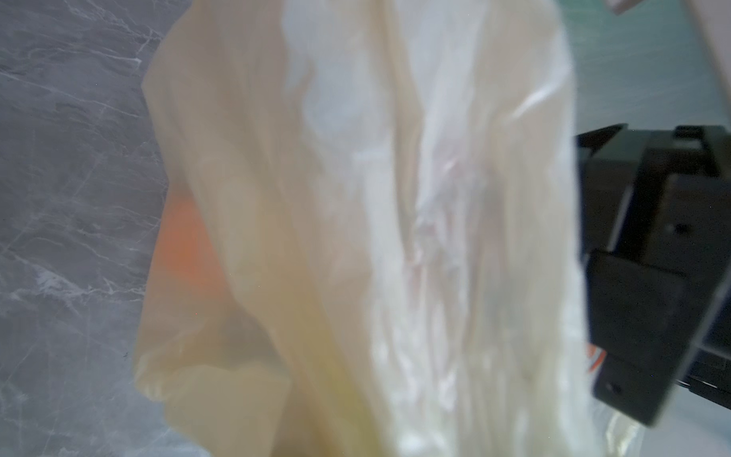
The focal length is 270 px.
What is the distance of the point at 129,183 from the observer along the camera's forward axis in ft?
0.61

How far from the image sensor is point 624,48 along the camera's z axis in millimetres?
353

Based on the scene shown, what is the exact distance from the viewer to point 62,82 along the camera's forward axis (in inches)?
6.69

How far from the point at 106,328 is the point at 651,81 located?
0.66 m

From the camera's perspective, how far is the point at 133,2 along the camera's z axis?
0.18 meters

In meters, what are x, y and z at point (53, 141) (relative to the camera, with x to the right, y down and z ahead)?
(-0.206, -0.054, 0.170)

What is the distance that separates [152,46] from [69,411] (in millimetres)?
245

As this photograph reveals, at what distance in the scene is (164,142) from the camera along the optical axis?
0.19 meters

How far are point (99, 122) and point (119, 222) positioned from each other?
6.5 cm

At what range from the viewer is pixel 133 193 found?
0.614 ft

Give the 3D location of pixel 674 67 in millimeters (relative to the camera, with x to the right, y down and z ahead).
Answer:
(449, -219, 391)

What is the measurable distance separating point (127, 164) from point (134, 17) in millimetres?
96

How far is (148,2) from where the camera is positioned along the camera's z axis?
0.596 feet

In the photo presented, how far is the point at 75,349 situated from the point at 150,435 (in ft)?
0.26

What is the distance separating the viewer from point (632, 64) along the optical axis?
0.36 meters

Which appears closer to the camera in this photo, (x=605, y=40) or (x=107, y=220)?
(x=107, y=220)

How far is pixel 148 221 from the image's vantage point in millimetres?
191

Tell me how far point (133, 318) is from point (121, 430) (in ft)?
0.25

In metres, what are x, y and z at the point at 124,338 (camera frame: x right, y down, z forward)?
(-0.173, 0.073, 0.192)

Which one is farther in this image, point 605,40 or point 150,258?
point 605,40

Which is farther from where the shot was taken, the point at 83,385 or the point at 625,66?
the point at 625,66
